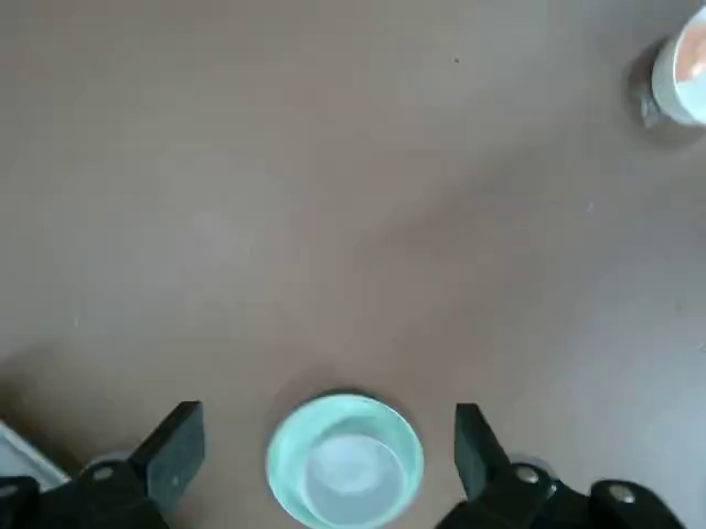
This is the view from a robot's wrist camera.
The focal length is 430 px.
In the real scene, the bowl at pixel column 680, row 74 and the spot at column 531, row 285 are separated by 261 mm, point to point.
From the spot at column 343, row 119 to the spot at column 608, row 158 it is 300 mm.
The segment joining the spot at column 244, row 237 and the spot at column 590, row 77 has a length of 417 mm.
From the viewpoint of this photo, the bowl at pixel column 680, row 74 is 434 mm away.
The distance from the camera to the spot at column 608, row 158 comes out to 478 mm.
